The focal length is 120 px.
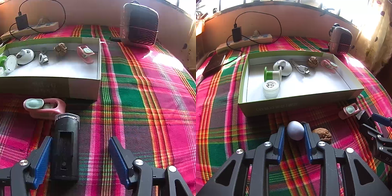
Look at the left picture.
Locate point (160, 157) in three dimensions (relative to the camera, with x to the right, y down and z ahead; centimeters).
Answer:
(7.6, 6.6, 11.5)

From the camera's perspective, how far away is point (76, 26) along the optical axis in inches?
17.53

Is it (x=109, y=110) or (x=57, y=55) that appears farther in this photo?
(x=57, y=55)

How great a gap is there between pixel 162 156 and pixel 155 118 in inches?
2.12

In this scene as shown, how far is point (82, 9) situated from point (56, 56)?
1.184 feet

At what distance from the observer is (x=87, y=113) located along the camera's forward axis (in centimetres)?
14.6

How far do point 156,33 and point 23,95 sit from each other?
0.371 meters

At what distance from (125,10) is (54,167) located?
0.352 m

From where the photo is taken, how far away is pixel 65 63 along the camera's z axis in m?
0.217

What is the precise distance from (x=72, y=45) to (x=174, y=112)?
9.34 inches

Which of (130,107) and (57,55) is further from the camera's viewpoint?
(57,55)

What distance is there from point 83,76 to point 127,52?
0.158m

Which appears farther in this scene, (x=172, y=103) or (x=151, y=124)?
(x=172, y=103)

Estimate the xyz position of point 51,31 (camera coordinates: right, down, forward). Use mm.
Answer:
(-162, -257, 376)

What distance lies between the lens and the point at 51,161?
87mm

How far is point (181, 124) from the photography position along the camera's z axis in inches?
5.89

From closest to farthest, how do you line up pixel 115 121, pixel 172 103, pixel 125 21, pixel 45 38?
pixel 115 121 → pixel 172 103 → pixel 45 38 → pixel 125 21

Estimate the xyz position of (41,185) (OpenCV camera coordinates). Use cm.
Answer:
(-5.1, 8.3, 8.1)

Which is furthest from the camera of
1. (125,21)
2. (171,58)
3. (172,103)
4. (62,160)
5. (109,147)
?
(171,58)

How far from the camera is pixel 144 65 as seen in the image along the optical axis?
0.814 ft

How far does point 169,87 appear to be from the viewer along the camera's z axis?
20.5cm

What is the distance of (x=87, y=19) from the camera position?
461mm

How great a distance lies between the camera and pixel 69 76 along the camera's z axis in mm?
191
